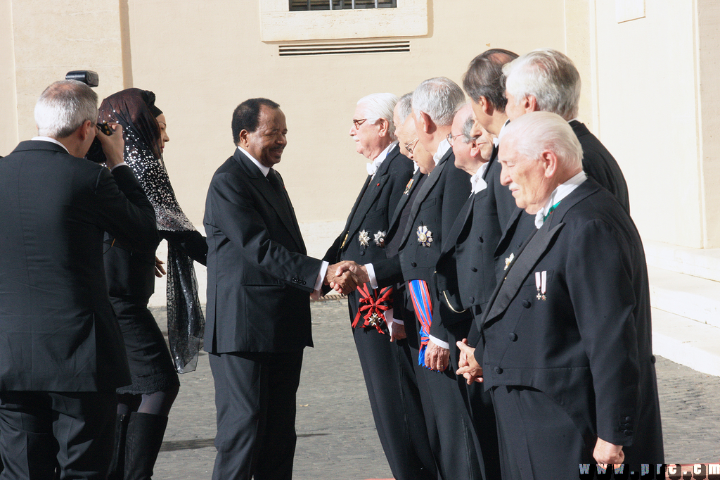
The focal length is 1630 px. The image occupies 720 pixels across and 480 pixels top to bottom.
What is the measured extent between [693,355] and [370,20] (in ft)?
32.2

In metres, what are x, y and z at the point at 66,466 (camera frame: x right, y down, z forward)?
(-1.03, 0.79, 5.73)

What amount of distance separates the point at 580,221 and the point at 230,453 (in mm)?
3237

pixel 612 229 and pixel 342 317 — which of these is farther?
pixel 342 317

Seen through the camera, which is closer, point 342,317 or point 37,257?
point 37,257

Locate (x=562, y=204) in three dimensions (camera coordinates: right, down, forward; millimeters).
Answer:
(569, -100, 4594)

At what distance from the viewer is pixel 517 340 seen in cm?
474

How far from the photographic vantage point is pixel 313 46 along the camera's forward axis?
21.7 m

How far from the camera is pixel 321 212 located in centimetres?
2200

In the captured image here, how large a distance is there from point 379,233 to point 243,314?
956 millimetres

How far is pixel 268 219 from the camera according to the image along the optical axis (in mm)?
7738

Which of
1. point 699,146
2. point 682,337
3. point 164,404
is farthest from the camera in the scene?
point 699,146

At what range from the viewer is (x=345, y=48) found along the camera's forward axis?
21.8 m

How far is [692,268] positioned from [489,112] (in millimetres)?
11525

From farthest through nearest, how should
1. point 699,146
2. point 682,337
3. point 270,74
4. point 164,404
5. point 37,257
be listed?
point 270,74, point 699,146, point 682,337, point 164,404, point 37,257

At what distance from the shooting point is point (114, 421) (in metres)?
6.04

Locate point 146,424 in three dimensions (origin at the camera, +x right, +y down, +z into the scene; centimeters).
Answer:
(-99, 86, 757)

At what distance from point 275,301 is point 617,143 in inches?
567

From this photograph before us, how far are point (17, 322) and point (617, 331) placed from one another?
2.31 metres

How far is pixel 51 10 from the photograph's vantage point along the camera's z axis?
20500 millimetres

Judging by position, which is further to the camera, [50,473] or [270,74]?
[270,74]

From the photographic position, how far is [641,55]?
19547mm

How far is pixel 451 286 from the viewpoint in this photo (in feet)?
22.0
